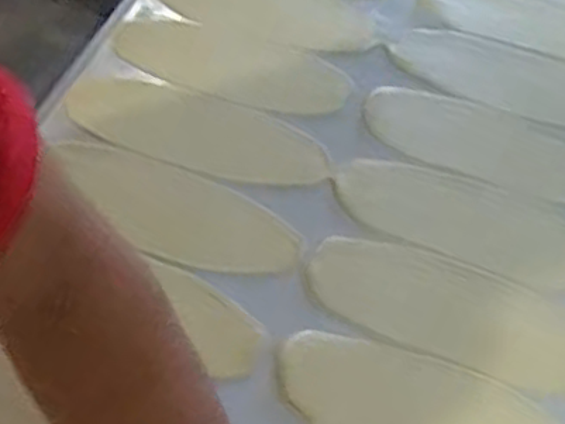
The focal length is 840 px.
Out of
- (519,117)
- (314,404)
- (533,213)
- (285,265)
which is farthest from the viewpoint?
(519,117)

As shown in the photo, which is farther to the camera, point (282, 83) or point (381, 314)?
point (282, 83)

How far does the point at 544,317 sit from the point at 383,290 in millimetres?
120

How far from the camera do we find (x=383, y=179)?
71.5 centimetres

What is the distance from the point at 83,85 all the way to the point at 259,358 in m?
0.32

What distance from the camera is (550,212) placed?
71.2 centimetres

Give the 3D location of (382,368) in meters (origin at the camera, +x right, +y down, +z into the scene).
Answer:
(0.071, 0.111, 0.601)

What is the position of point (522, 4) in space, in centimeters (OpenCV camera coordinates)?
(25.2, -21.8, 89.6)

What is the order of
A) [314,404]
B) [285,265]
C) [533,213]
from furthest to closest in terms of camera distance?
[533,213] → [285,265] → [314,404]

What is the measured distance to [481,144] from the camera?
0.76m

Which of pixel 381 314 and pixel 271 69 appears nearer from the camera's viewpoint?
pixel 381 314

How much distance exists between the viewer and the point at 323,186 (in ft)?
2.30

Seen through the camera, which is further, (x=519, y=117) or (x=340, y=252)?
(x=519, y=117)

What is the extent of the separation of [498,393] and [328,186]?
0.696 feet

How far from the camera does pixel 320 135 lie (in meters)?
0.74

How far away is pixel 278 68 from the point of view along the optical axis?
2.616ft

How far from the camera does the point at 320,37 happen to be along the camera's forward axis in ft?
2.75

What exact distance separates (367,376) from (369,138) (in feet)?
0.77

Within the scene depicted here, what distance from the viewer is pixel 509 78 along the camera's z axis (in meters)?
0.82

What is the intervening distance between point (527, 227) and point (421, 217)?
0.09m

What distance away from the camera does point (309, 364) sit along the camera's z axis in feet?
1.95

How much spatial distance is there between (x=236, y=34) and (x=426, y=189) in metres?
0.26

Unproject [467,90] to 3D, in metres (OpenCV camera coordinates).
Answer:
(0.173, -0.114, 0.799)
